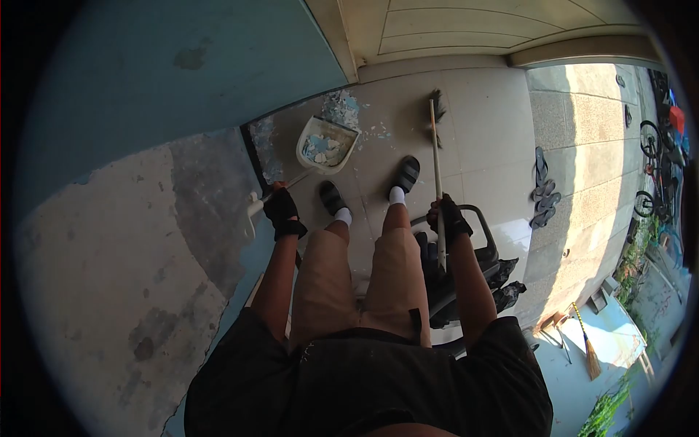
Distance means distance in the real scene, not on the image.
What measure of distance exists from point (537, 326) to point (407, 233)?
275.4cm

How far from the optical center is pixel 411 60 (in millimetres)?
880

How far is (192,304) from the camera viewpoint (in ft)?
1.764

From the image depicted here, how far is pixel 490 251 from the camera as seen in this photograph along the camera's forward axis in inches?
33.15

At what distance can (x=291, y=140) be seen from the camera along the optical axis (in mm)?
1138

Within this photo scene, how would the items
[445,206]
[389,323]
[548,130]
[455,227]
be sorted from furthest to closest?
[548,130] → [445,206] → [455,227] → [389,323]

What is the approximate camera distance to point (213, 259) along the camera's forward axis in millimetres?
697

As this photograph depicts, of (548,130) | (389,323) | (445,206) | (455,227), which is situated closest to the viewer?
(389,323)

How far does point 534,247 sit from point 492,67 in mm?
1363

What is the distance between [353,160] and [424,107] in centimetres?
47.6

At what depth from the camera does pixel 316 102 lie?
3.439 ft

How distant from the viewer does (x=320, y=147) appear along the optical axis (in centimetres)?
104.4

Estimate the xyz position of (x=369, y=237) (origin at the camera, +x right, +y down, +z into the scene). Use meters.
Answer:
(0.087, 0.128, 1.361)

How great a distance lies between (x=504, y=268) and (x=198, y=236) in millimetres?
1205

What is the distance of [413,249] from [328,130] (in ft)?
2.280

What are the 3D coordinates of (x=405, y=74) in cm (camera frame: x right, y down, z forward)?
(24.7, -70.6, 93.6)

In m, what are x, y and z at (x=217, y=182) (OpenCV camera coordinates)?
(-0.574, -0.144, 0.795)

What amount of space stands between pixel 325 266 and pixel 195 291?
1.483ft

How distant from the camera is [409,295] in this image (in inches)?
21.29

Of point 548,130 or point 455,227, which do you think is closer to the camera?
point 455,227

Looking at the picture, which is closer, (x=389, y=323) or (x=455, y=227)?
(x=389, y=323)

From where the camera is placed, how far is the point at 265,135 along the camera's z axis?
1.122 m
